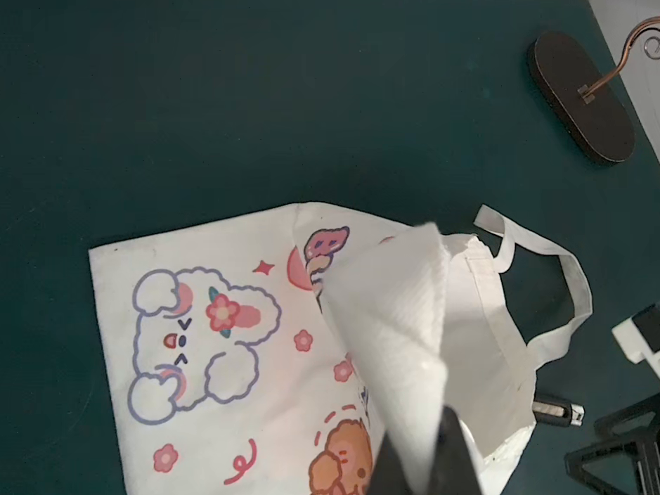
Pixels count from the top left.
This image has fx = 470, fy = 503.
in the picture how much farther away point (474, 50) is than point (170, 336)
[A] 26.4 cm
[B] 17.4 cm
[B]
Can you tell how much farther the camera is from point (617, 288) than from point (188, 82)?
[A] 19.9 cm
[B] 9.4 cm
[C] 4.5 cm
[B]
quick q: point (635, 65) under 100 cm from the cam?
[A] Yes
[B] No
[A]
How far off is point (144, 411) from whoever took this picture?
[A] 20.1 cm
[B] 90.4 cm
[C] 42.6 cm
[C]
